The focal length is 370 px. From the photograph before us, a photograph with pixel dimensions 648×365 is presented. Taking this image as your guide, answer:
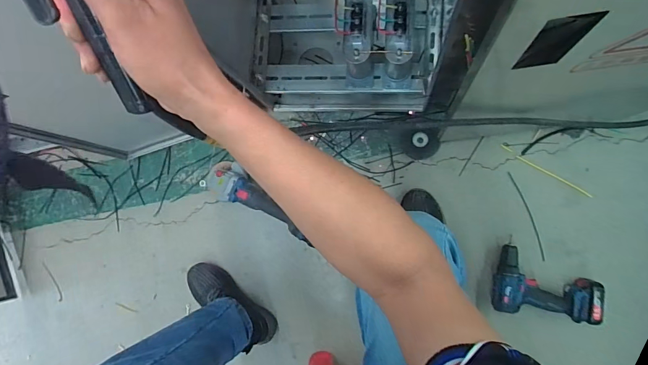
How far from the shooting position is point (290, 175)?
0.997 feet

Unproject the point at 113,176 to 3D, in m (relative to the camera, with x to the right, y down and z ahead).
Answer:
(-0.614, -0.019, 1.084)

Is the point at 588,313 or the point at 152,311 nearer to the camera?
the point at 588,313

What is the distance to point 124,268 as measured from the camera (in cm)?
106.9

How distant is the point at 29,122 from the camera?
96.2 centimetres

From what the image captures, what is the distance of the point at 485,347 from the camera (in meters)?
0.277

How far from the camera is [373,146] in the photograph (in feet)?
3.196

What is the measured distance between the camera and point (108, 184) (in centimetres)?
108.7

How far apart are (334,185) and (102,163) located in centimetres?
102.9

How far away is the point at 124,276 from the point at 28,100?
52.4 cm

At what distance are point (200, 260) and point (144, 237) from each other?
18.1 centimetres

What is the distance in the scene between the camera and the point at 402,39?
75.1cm

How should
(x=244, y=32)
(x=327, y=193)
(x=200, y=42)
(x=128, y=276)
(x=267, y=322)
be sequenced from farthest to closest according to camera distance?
1. (x=128, y=276)
2. (x=267, y=322)
3. (x=244, y=32)
4. (x=327, y=193)
5. (x=200, y=42)

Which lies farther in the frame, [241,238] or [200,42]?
[241,238]

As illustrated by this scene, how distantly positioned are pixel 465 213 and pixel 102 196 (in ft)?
3.344

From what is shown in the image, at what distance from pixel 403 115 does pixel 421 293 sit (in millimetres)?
706

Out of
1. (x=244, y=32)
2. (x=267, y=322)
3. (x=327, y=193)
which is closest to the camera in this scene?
(x=327, y=193)

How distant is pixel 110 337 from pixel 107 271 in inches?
7.38

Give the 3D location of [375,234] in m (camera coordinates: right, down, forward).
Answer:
(0.046, 0.046, 0.329)

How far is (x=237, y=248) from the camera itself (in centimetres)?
103.3

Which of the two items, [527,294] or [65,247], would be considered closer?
[527,294]

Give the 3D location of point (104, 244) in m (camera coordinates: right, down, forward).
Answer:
(-0.638, 0.179, 1.082)

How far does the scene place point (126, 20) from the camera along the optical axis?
22.7 cm
